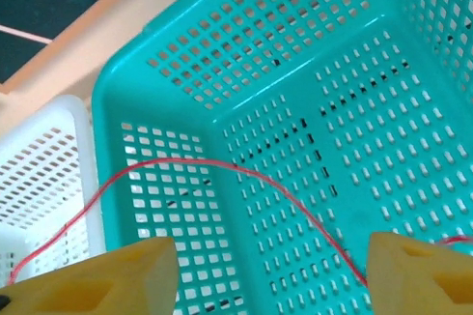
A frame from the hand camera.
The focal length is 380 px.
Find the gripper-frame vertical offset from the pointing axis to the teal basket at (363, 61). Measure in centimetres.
down 2.5 centimetres
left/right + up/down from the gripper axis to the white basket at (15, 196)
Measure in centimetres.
left 25.6 centimetres, down 17.7 centimetres
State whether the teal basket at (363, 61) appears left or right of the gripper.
right
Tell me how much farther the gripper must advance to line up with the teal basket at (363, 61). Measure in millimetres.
221 millimetres
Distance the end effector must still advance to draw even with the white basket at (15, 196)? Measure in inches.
9.5 inches
